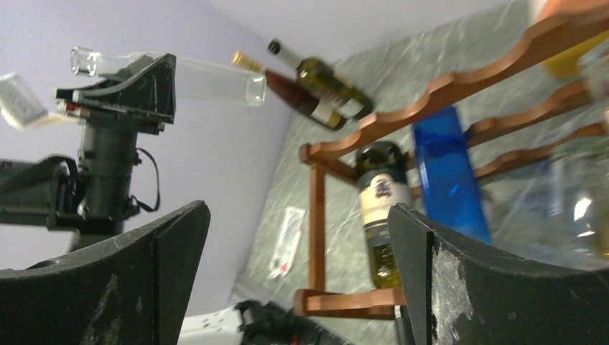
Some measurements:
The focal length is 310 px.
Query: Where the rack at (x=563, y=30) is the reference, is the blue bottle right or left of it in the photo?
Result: Left.
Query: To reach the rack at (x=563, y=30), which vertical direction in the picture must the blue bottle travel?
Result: Up.
